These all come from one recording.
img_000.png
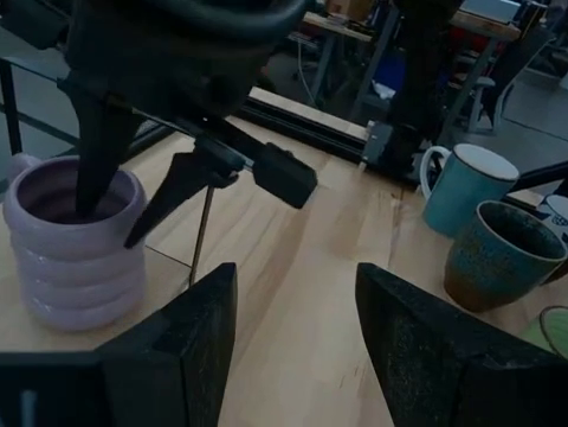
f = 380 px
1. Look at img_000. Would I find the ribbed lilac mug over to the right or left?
left
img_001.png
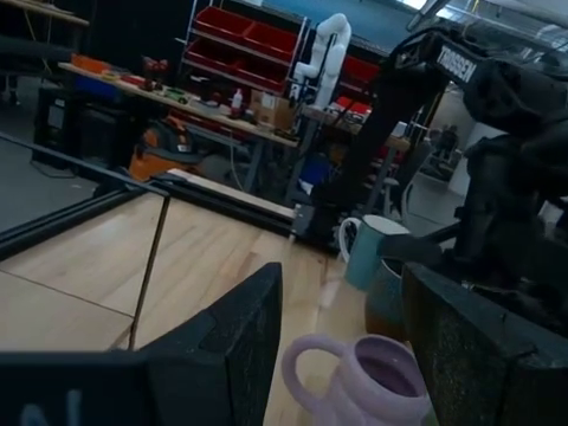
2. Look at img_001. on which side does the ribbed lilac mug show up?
right
